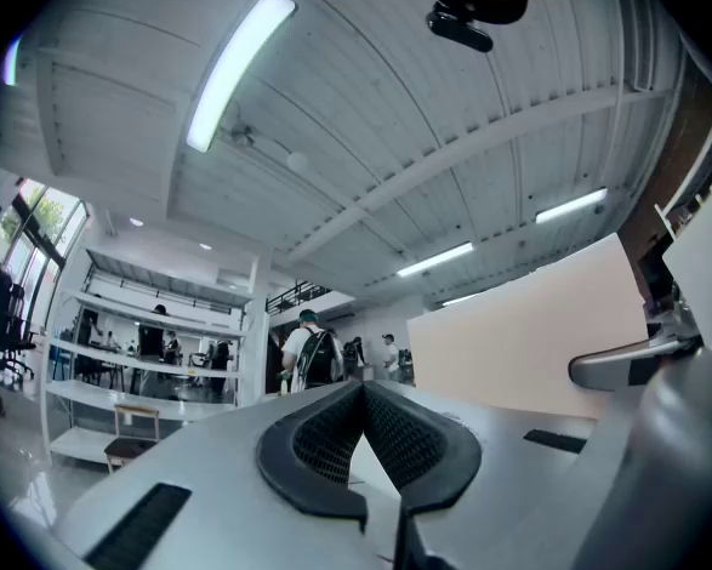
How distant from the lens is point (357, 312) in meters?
5.48

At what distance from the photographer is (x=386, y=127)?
4.389 feet

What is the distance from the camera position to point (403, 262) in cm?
349.9

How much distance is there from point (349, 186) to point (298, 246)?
4.172 feet

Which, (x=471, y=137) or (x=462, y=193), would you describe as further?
(x=462, y=193)

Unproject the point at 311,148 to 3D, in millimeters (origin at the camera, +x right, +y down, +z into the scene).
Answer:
(-428, -1304, 1500)

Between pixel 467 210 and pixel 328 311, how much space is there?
4.18 meters

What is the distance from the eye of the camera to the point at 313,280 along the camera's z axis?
3.58 meters

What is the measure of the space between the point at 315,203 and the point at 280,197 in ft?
1.41

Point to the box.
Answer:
[535,335]

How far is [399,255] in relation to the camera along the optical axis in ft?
10.69

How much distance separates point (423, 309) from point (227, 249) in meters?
4.59

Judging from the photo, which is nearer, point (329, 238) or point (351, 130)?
point (351, 130)

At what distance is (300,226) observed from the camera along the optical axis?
2.49 meters

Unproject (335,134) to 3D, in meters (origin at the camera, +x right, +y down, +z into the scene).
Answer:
(-0.188, -1.365, 1.387)

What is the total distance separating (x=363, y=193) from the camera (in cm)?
203.3

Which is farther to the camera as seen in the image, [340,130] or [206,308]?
[206,308]

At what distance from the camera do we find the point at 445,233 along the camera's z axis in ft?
8.86
